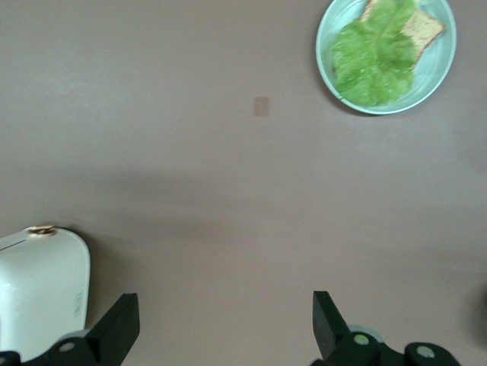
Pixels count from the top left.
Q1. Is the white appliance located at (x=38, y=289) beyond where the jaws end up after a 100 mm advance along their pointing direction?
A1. yes

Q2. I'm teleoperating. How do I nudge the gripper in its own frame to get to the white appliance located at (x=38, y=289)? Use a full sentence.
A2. Measured from the fingertips in the gripper's own frame, the white appliance located at (x=38, y=289) lies 277 mm to the left, 101 mm down and 232 mm forward.

